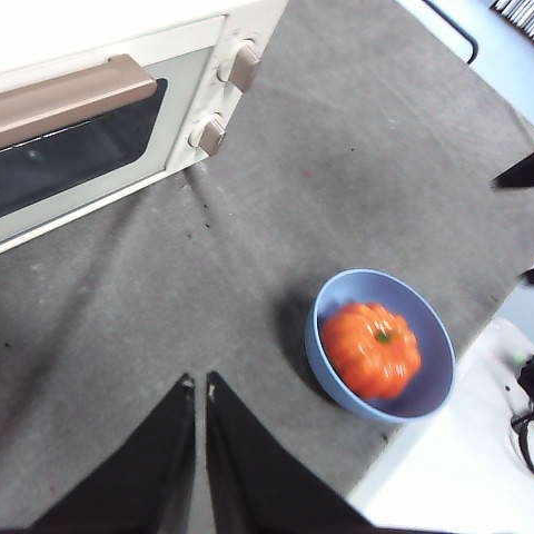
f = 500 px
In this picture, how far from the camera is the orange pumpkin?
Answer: About 439 mm
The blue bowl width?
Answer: About 139 mm
